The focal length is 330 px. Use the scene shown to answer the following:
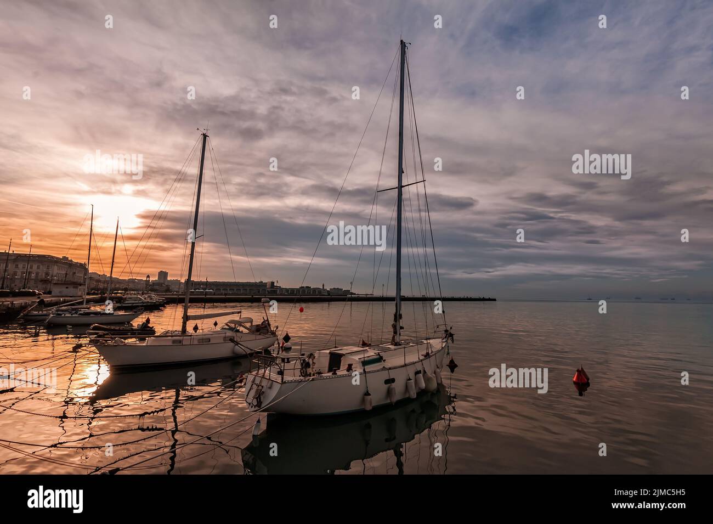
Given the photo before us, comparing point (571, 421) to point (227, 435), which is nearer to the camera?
point (227, 435)

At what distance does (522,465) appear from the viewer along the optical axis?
37.7ft

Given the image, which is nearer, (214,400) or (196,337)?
(214,400)

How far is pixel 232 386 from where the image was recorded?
20.5 meters

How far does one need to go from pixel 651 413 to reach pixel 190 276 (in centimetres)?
3248

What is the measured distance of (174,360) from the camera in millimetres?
24109

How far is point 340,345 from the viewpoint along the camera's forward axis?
119 feet

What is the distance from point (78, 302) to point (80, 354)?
5229 centimetres

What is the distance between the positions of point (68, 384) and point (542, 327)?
67.2 metres

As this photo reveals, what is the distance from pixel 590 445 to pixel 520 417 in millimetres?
3252

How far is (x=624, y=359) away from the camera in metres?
31.4

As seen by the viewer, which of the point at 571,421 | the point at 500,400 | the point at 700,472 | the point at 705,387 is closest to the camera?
the point at 700,472

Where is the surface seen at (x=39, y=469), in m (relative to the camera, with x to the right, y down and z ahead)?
(-9.73, 6.38, 9.98)

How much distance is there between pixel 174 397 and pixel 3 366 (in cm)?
1406

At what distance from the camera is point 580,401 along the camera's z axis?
19.0m

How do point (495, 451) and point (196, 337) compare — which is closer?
point (495, 451)

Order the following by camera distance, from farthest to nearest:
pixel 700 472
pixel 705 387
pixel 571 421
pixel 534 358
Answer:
pixel 534 358, pixel 705 387, pixel 571 421, pixel 700 472

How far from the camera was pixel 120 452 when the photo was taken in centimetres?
1122

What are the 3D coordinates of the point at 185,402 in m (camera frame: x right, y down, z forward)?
(-8.92, 7.33, 17.00)

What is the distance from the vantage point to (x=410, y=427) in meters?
15.1

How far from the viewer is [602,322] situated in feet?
238

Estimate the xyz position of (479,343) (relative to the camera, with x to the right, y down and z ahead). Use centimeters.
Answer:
(1532, 1015, 4069)

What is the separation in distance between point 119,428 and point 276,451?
22.1 feet
